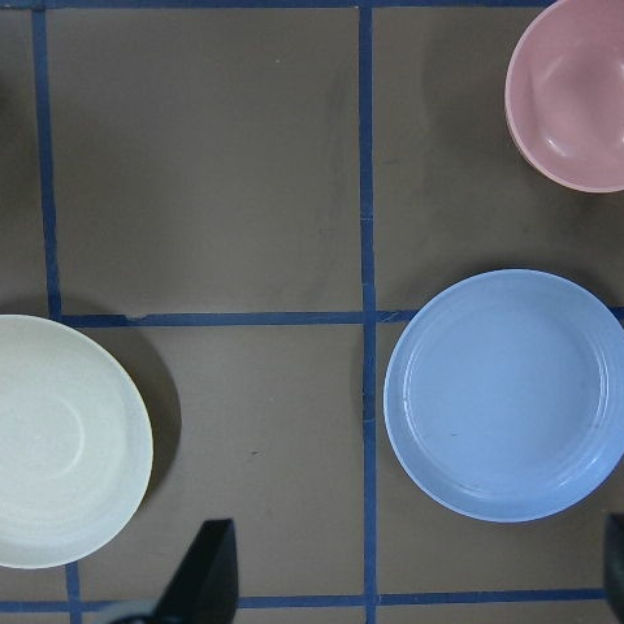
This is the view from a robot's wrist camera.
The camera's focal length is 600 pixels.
Input: you're the gripper. is the blue plate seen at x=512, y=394 less than 0.17 m from your fingertips?
Output: No.
